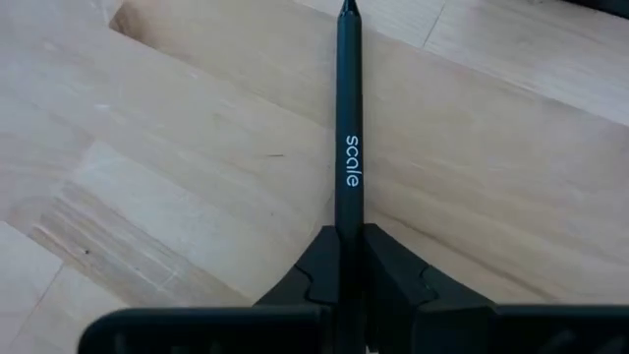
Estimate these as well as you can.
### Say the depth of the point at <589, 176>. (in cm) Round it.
7 centimetres

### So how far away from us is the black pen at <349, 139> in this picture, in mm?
74 millimetres

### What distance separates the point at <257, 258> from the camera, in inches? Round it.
3 inches

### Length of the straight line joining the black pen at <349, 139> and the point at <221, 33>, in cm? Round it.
4 centimetres

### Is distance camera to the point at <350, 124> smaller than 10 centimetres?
Yes

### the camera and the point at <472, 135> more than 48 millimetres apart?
Yes

